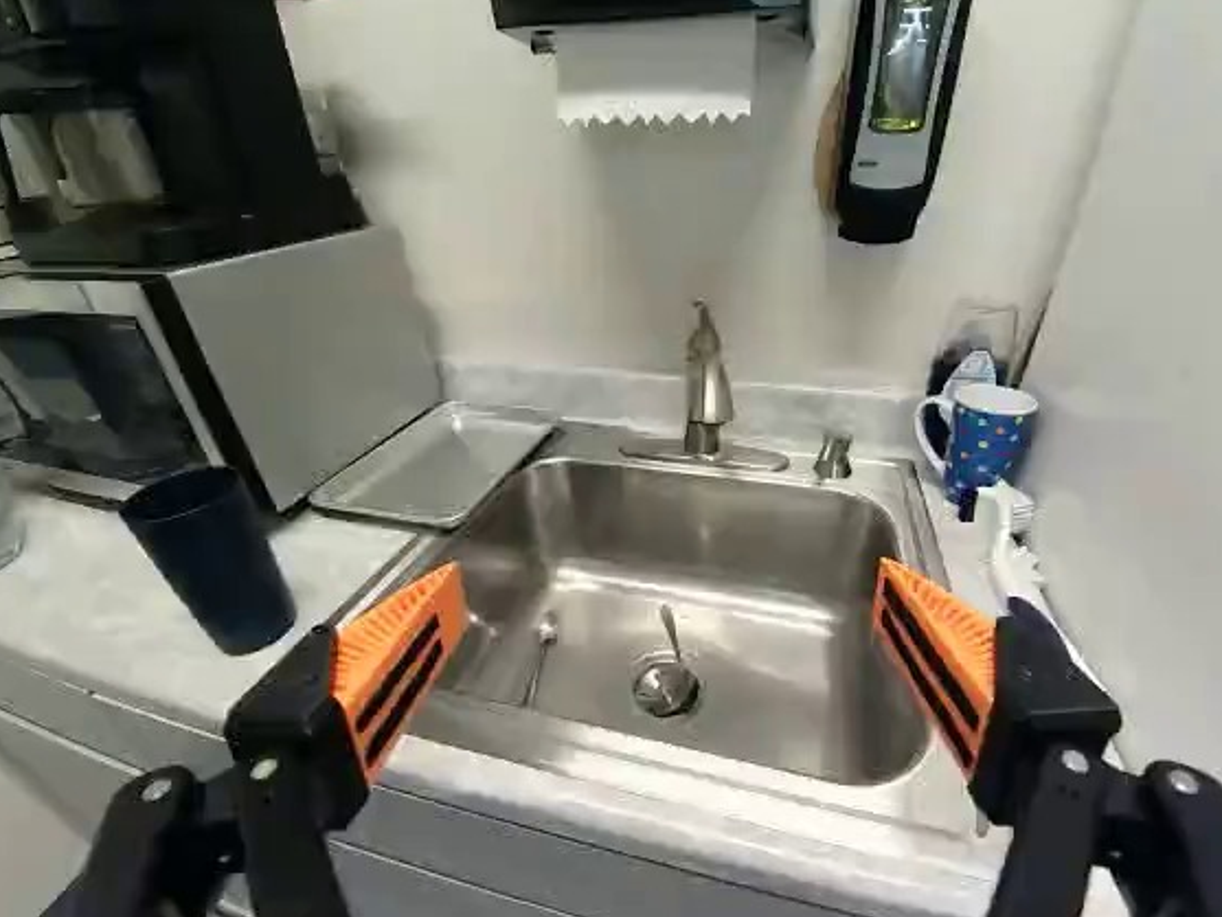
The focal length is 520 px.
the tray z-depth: 32.0 inches.
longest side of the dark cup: 7.2 inches.
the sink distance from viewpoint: 28.1 inches.
